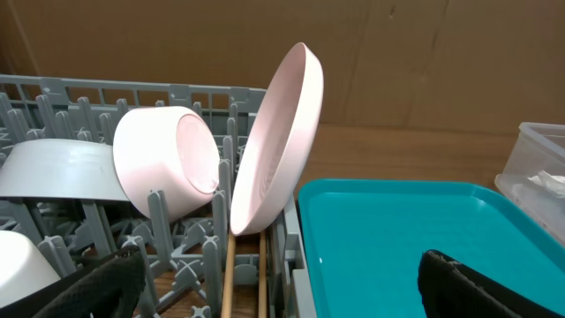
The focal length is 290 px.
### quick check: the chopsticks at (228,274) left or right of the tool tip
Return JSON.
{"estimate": "left"}

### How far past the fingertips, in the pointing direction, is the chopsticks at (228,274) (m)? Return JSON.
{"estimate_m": 0.104}

